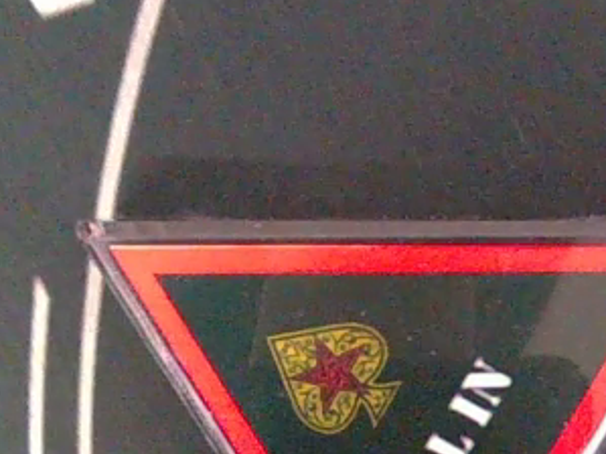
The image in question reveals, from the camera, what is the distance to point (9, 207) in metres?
0.095

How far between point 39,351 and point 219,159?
31 mm

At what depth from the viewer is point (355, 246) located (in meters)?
0.080

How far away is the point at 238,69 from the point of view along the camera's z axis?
0.091m

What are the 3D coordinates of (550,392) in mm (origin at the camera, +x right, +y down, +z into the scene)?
(26, 17, 79)

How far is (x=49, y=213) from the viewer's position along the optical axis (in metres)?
0.094

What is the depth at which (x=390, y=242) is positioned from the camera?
0.080 m

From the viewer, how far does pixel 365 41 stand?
0.295 feet

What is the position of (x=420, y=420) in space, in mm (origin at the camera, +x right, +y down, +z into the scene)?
(12, 20, 81)

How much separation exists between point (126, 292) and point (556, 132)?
0.164ft

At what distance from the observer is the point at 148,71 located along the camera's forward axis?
0.092 meters

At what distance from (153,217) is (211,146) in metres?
0.011

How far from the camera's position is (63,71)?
9.3cm

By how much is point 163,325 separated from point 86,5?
0.122ft
